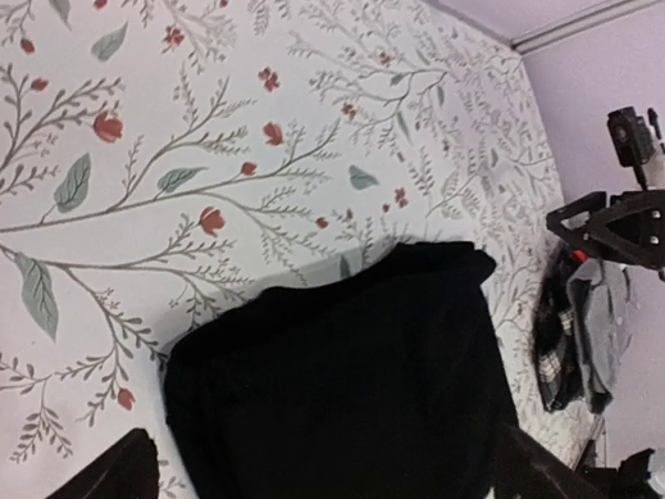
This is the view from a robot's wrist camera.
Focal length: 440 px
- Estimate the camera's range to the black garment located at (341, 408). Roughly is fine. Write numbers in words.
- Two hundred fifty-eight millimetres
- Could you check which is nearer to the camera, the spot at (37, 332) or the spot at (546, 31)?
- The spot at (37, 332)
- For this image, is the spot at (488, 343) less than 500 millimetres away from the camera?
- Yep
- In three-dimensional space, how far apart are the black garment located at (341, 408) and the spot at (386, 90)? Roughly is fine. Write numbers in words.
- Two hundred sixty-one millimetres
- How far back from the spot at (249, 243) is the spot at (386, 90) along the optical axis? Roughly is fine. Write numbers in words.
- One hundred eighteen millimetres
